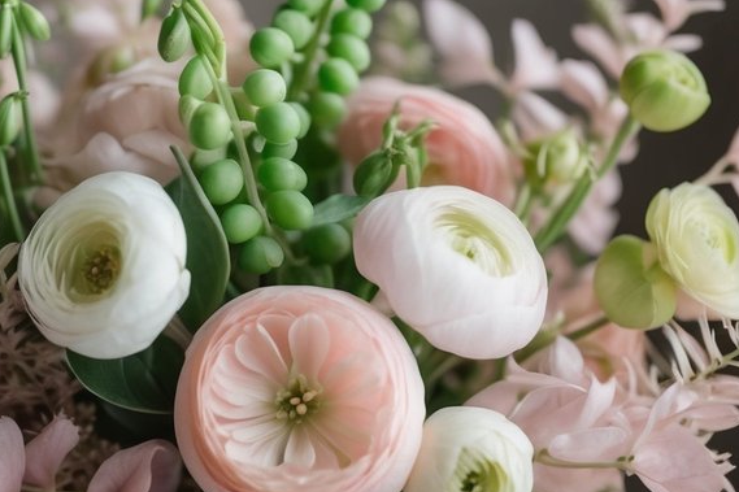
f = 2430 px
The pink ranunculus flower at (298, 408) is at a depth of 25.4 inches.
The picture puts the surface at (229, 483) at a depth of 25.0 inches.
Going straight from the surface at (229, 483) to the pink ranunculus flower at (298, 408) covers 1.1 inches.
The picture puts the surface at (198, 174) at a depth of 26.2 inches.
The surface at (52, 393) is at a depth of 27.7 inches.
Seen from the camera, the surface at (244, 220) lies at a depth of 25.8 inches.
